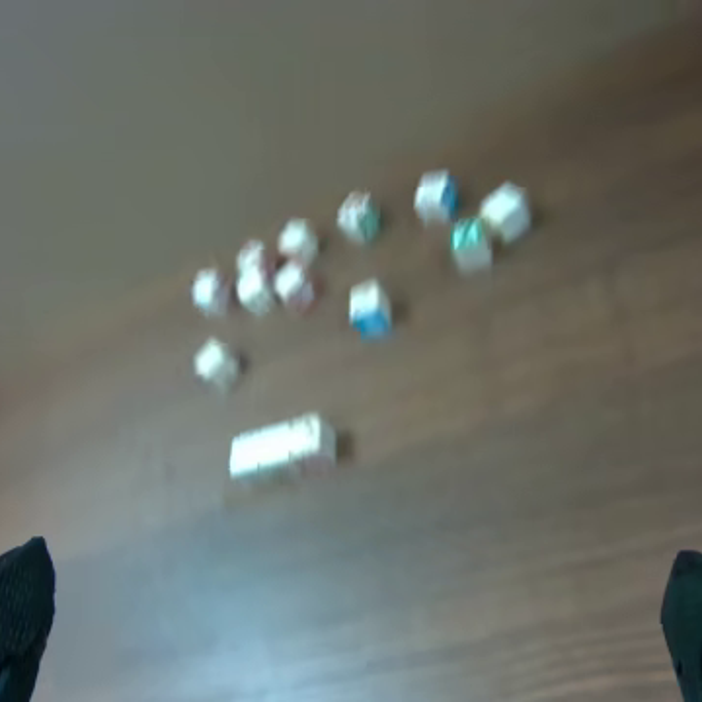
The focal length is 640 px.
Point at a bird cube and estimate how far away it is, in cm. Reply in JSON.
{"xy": [367, 301], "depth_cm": 59.9}
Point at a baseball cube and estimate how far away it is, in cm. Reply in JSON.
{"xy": [435, 197], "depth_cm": 63.9}
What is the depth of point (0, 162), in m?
0.728
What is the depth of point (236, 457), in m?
0.562
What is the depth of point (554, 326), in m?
0.516
